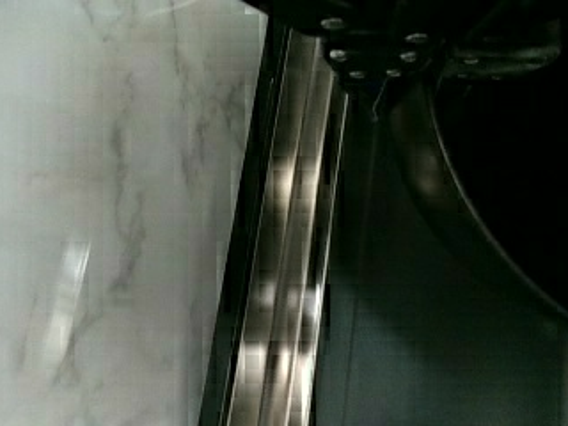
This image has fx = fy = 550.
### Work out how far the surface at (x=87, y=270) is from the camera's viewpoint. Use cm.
About 21.8 cm

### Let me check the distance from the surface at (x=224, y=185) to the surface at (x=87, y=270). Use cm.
About 7.0 cm

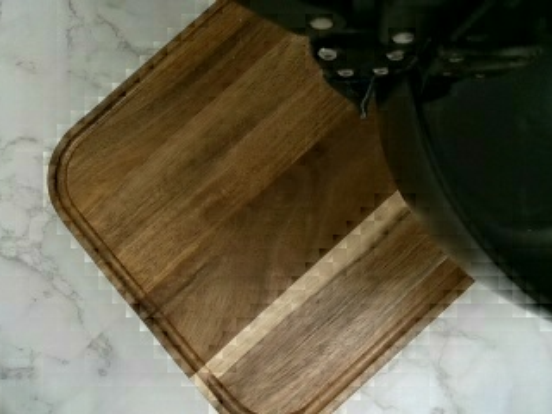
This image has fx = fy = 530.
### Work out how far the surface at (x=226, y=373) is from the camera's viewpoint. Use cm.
About 41.8 cm

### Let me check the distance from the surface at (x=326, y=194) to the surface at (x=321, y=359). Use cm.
About 13.1 cm

